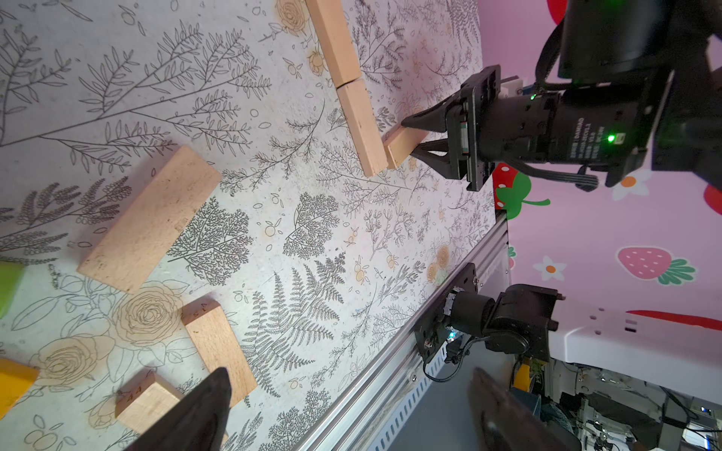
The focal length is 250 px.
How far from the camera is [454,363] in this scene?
0.464 metres

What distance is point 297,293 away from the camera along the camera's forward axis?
9.47 inches

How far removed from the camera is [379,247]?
313 millimetres

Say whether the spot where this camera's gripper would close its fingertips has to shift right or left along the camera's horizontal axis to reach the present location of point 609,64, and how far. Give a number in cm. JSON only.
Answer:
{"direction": "right", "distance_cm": 14.9}

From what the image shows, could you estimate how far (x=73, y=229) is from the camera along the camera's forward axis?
142mm

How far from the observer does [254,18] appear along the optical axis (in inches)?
7.80

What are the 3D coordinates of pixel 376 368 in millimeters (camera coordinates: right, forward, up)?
(32, 326, -163)

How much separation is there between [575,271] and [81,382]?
0.770m

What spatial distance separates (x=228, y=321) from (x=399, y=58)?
0.333 metres

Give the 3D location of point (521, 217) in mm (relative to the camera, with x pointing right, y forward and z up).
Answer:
(396, 587, 37)

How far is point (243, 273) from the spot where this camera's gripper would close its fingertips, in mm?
144

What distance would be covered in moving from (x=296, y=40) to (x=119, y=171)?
0.560 ft

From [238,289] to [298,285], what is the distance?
2.17 inches

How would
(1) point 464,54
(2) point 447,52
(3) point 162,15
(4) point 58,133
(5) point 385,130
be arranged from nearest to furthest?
(4) point 58,133 < (3) point 162,15 < (5) point 385,130 < (2) point 447,52 < (1) point 464,54

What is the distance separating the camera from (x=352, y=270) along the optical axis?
286mm

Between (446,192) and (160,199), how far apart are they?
1.240 ft

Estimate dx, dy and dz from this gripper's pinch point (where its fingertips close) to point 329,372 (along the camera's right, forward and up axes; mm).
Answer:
(-24, 179, -90)

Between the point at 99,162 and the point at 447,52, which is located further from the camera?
the point at 447,52

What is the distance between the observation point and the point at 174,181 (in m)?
0.162

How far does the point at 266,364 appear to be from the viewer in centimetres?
22.5

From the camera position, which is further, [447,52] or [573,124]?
[447,52]

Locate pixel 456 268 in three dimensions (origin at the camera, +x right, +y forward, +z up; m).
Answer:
(0.191, 0.458, -0.059)

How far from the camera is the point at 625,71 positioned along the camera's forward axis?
14.4 cm

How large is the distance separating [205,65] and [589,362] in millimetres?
481

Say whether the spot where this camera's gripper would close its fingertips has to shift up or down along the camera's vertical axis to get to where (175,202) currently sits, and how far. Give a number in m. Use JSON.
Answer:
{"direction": "up", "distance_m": 0.070}

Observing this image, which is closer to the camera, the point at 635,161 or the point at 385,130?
the point at 635,161

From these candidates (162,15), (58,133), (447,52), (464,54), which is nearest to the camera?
(58,133)
